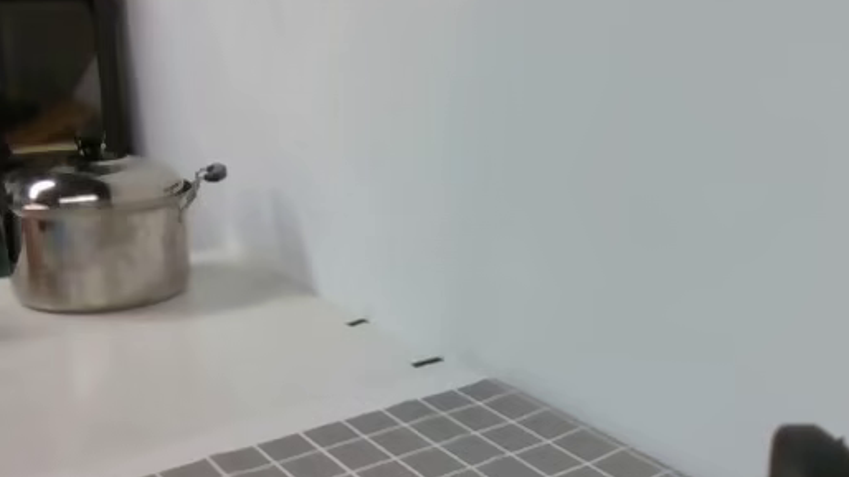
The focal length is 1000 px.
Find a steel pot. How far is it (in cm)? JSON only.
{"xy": [94, 238], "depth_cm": 113.2}
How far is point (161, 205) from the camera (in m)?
1.173
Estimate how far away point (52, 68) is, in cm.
163.2
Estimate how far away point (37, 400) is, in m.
0.899
